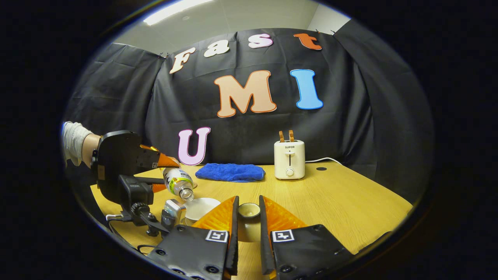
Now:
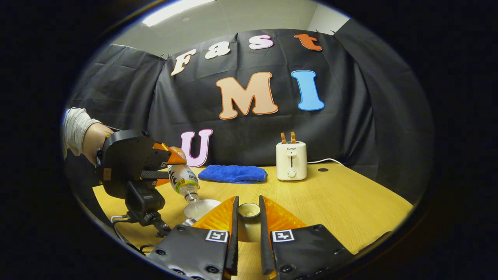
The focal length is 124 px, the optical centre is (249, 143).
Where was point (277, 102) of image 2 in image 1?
[276, 101]
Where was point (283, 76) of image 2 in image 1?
[282, 75]
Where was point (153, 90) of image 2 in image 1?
[152, 88]
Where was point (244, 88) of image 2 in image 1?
[243, 86]
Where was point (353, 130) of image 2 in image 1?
[352, 130]
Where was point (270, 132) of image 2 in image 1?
[268, 130]
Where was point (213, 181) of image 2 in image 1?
[210, 179]
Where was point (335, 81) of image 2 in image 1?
[334, 80]
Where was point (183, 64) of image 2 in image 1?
[182, 63]
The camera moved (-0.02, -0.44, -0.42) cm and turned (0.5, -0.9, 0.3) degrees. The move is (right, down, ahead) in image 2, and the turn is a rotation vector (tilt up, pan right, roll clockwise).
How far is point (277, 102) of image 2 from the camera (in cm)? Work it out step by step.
Match in image 1: (276, 101)
Lens distortion: too large to triangulate
Depth by eye ~ 73.2 cm
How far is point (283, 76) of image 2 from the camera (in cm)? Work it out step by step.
Match in image 1: (282, 75)
Lens distortion: too large to triangulate
Depth by eye ~ 69.1 cm
